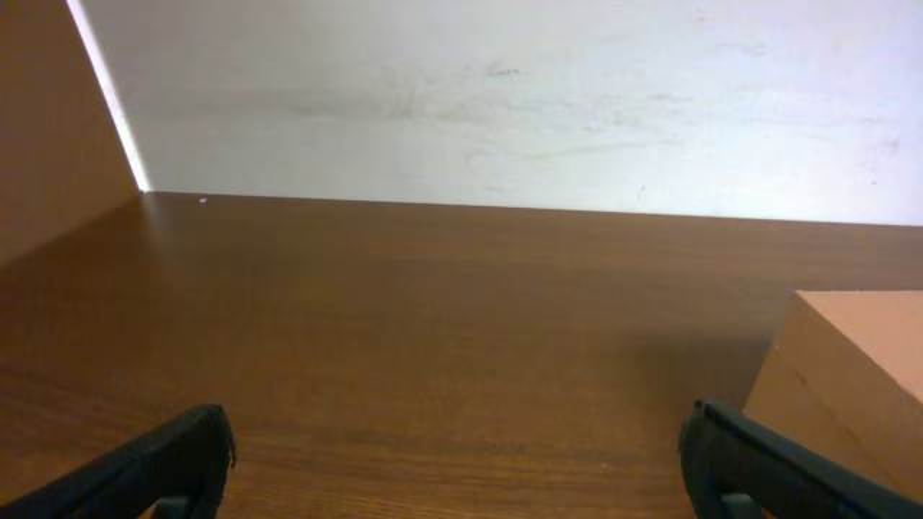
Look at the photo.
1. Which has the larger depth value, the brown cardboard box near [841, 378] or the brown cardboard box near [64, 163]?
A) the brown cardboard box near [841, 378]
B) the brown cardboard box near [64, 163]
B
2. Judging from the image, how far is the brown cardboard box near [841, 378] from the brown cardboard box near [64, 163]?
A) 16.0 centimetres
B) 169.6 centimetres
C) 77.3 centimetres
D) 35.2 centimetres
C
